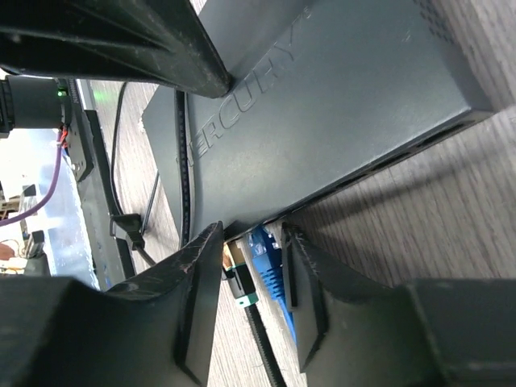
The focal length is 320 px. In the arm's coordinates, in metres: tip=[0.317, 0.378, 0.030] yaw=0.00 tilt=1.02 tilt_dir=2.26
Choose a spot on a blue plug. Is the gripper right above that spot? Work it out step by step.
Blue plug: at (266, 250)
Going straight down, the gripper lands at: (253, 231)
Error right in the picture ≈ 0.010 m
Error up in the picture ≈ -0.007 m
Picture right, in the arm's axes = (cos(yaw), sin(yaw)) = (cos(0.00), sin(0.00)) = (1.000, 0.000)
Picture up, in the arm's axes = (-sin(yaw), cos(yaw)) = (0.000, 1.000)
Move = error right * picture right + error up * picture up = 0.010 * (1.000, 0.000) + (-0.007) * (0.000, 1.000) = (0.010, -0.007) m
Goal = tip + move = (0.317, 0.378) + (0.010, -0.007) = (0.327, 0.371) m
Length of the move = sqrt(0.010^2 + (-0.007)^2) = 0.012 m
Lined up (within 0.02 m)? 0.012 < 0.02, so yes
